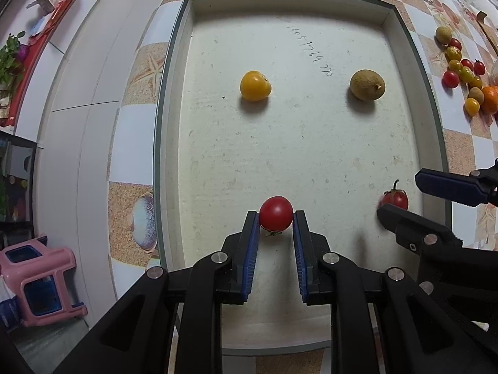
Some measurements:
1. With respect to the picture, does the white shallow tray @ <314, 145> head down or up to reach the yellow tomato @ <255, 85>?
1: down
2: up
2
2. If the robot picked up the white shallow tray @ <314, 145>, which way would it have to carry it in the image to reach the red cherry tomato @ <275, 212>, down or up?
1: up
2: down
2
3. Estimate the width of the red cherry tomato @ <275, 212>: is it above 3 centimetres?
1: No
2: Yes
1
